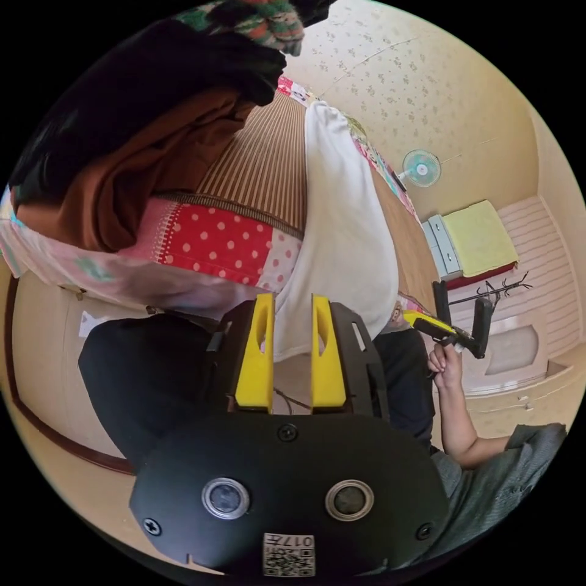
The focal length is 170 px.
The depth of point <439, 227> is 214.0 cm.
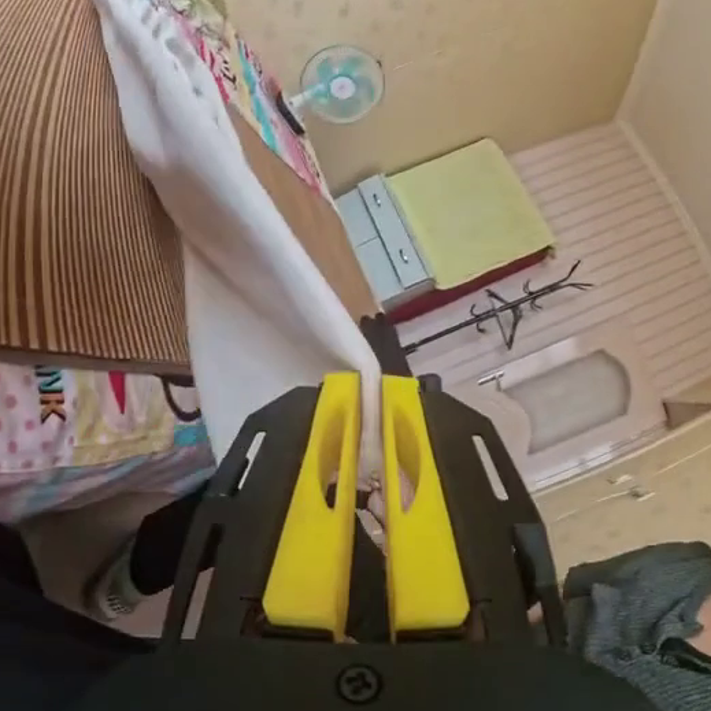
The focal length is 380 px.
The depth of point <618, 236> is 323.1 cm.
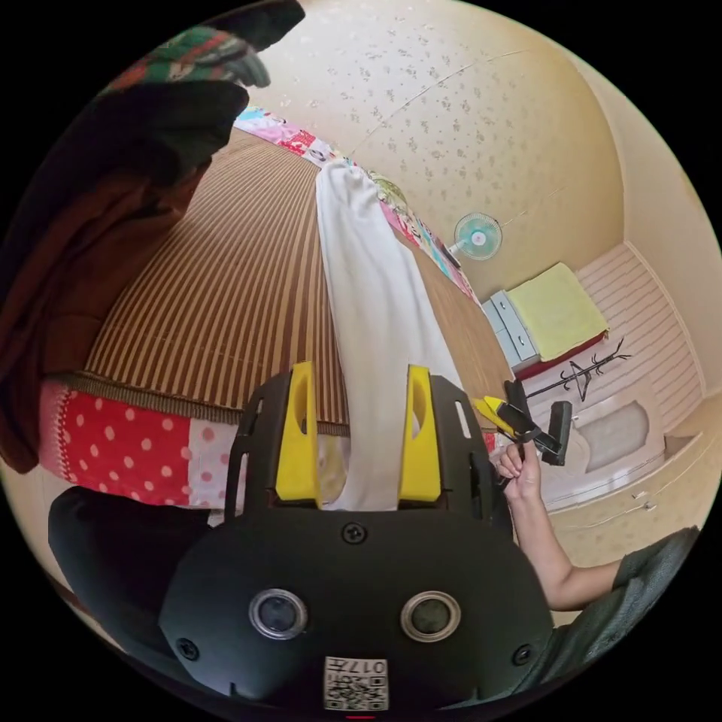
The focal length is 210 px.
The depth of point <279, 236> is 31.9 cm.
